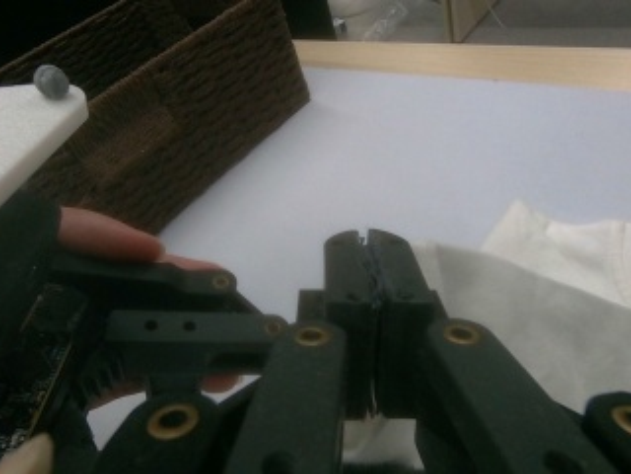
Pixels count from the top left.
**Question:** How far is the point at (127, 190) from where the picture was taken?
[A] 16.2 cm
[B] 35.0 cm
[C] 75.9 cm
[D] 164.3 cm
**Answer:** [B]

**Question:** Find the distance between the point at (357, 83) and the camera.
[A] 45.4 cm
[B] 21.4 cm
**Answer:** [A]

**Question:** Looking at this photo, is the point at (265, 170) farther from the camera than the point at (560, 376)?
[A] Yes
[B] No
**Answer:** [A]

**Question:** Compute the depth of the point at (505, 56) in camera coordinates.
[A] 43.5 cm
[B] 61.3 cm
[C] 30.8 cm
**Answer:** [A]

**Question:** Tell me how far it is between the point at (239, 166) and the point at (83, 182).
[A] 14.0 cm
[B] 9.8 cm
[C] 20.1 cm
[D] 28.9 cm
**Answer:** [A]

**Question:** At what distance from the camera does the point at (83, 182) appear?
[A] 66.7 cm
[B] 137.5 cm
[C] 32.3 cm
**Answer:** [C]

**Question:** Give the depth of the point at (239, 166) relative to the camera.
[A] 41.7 cm
[B] 250.5 cm
[C] 75.8 cm
[D] 137.8 cm
**Answer:** [A]

**Question:** What's the spatial distance between the point at (265, 170) and the point at (505, 56)?
[A] 27.4 cm
[B] 44.6 cm
**Answer:** [A]

